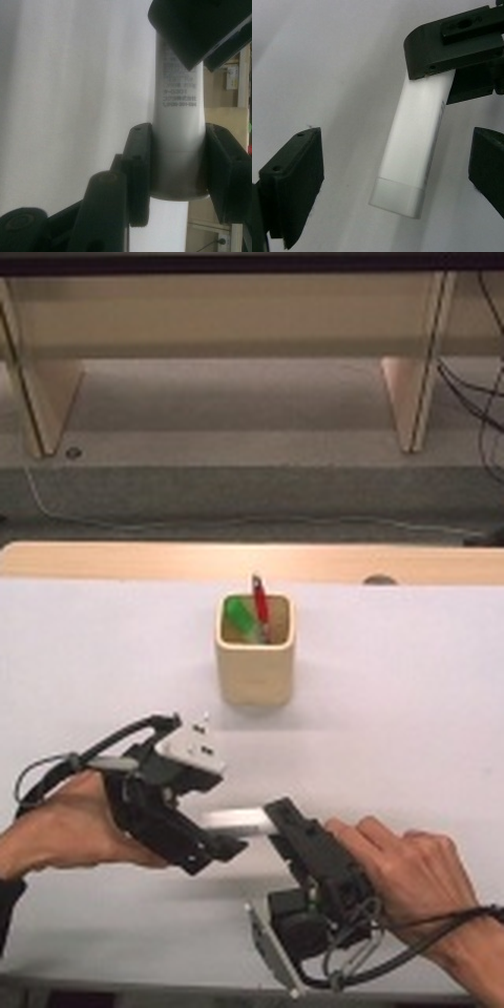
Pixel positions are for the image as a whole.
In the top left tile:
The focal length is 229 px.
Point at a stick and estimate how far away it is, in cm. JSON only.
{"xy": [178, 88], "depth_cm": 8.2}
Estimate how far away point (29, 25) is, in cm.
12.6
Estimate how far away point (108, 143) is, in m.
0.201
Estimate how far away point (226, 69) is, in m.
1.560
